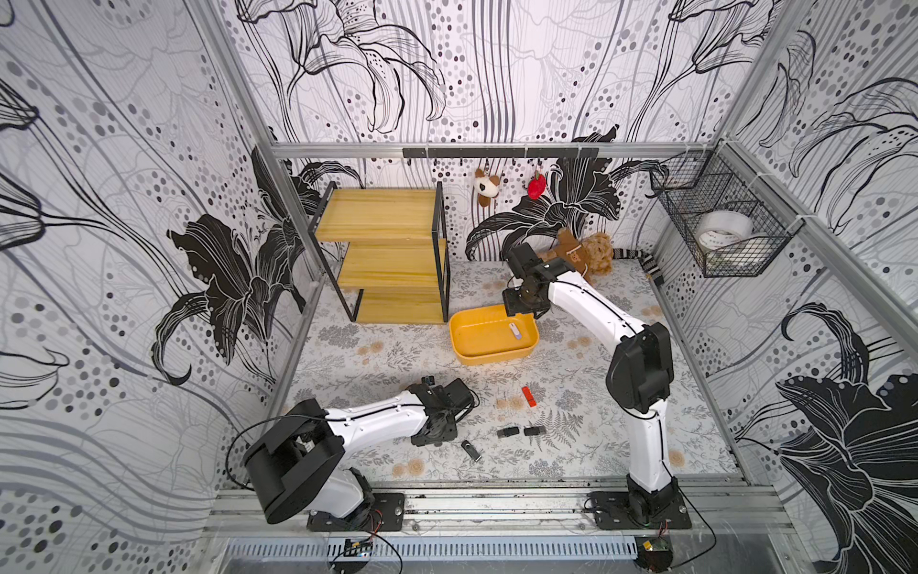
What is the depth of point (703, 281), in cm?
102.8
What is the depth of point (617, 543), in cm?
71.8
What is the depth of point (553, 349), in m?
1.017
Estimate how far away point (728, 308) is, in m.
0.922
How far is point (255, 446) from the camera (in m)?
0.456
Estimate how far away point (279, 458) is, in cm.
45.2
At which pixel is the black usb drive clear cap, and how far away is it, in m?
(501, 434), 0.861 m
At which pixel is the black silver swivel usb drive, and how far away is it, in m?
(474, 454), 0.828 m
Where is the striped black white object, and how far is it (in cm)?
(648, 261), 123.1 cm
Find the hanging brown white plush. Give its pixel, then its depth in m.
(486, 187), 0.963 m
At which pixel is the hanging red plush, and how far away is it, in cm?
(537, 186), 96.3 cm
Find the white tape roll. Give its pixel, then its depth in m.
(717, 227), 0.753 m
